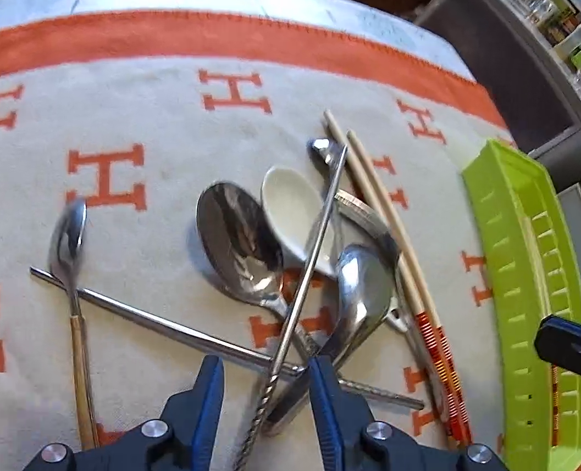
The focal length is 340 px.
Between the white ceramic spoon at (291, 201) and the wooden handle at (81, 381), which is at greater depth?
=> The white ceramic spoon
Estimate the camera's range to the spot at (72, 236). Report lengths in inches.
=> About 5 inches
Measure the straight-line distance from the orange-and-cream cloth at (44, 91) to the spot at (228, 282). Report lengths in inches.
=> About 7 inches
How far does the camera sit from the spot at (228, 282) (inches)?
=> About 6 inches
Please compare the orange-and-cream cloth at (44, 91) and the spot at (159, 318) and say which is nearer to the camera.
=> The spot at (159, 318)
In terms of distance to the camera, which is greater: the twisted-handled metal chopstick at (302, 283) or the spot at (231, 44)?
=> The spot at (231, 44)
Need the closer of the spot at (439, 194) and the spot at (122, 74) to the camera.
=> The spot at (122, 74)
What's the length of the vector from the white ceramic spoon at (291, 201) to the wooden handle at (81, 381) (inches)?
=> About 5 inches
